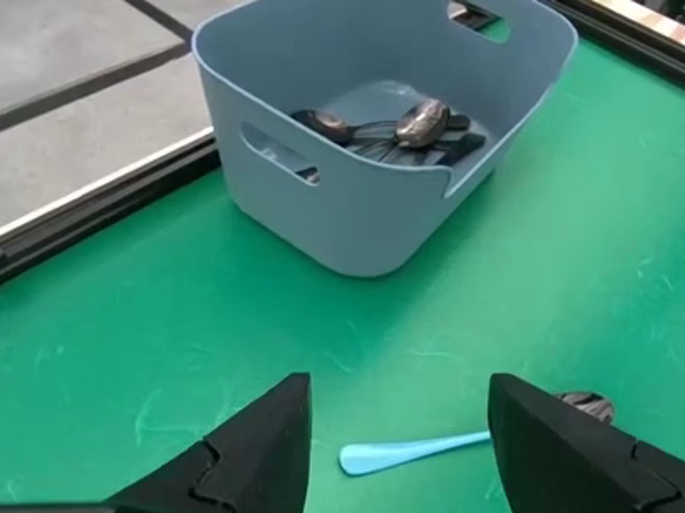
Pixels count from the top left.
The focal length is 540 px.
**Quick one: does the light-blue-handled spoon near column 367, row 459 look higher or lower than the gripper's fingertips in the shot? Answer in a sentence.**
In the shot, the light-blue-handled spoon near column 367, row 459 appears lower than the gripper's fingertips.

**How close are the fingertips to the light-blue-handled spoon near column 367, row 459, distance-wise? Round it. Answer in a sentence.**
From the end effector fingertips to the light-blue-handled spoon near column 367, row 459 it is 20 cm.

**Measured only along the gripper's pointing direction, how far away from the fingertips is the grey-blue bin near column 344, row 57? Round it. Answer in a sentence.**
The forward offset of the grey-blue bin near column 344, row 57 from the gripper's fingertips along the gripper's axis is 42 cm.

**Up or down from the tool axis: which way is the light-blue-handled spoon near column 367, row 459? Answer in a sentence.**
In the gripper's frame, pointing straight at the light-blue-handled spoon near column 367, row 459 requires the gripper to move down.

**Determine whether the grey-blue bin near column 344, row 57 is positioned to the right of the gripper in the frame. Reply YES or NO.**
NO.

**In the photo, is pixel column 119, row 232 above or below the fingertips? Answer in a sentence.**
Pixel column 119, row 232 appears above the fingertips in the photo.

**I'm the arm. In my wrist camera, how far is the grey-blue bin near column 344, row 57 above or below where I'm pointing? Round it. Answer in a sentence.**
The gripper's vertical error to the grey-blue bin near column 344, row 57, expressed in its own frame, is 10 cm up.

